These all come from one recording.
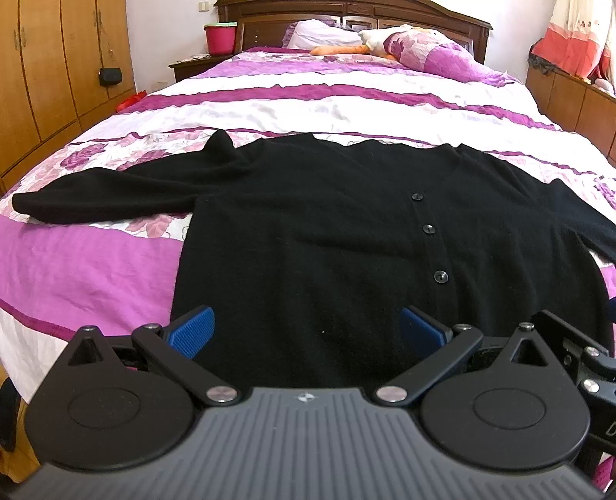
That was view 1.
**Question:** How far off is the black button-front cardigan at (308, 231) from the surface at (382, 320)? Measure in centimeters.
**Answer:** 10.1 cm

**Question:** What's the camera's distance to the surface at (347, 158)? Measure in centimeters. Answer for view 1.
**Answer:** 35.9 cm

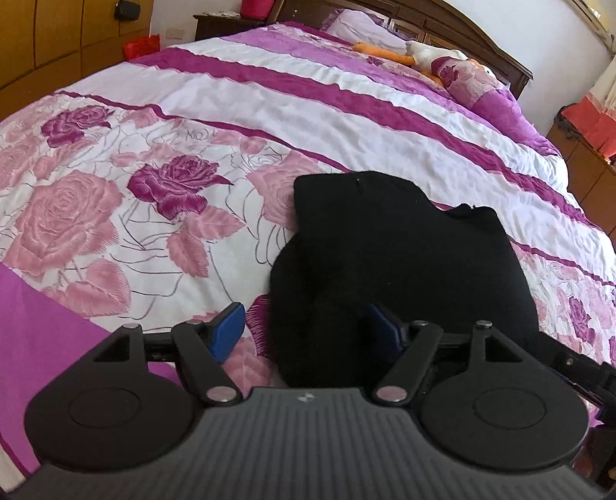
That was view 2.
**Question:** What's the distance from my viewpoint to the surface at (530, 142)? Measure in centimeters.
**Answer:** 81.2 cm

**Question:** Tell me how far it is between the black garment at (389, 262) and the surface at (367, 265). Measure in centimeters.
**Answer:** 1.8 cm

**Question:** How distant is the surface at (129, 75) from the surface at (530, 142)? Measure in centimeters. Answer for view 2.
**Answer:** 128.3 cm

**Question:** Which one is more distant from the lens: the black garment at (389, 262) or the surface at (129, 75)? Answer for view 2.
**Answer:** the surface at (129, 75)

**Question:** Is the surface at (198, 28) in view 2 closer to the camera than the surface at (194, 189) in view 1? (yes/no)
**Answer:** no

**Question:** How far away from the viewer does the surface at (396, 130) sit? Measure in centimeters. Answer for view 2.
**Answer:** 48.4 cm

